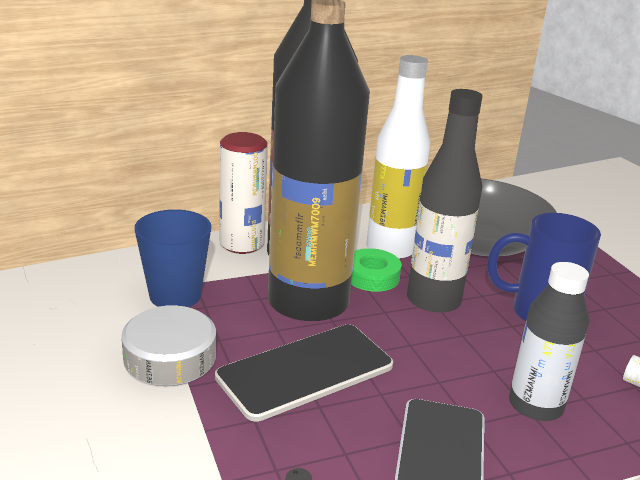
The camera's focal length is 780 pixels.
### Say whether the bottle located at (400, 164) is located less than 2.1 meters from the camera that shot this.
Yep.

### I want to know how far the phone located at (301, 371) is from the camera. Answer in metres. Reply in plain English.
The depth is 0.711 meters.

### Tell me by how much pixel (243, 156) is farther from the camera than pixel (41, 389). Answer in metres. Reply in plain English.
That's about 0.164 meters.

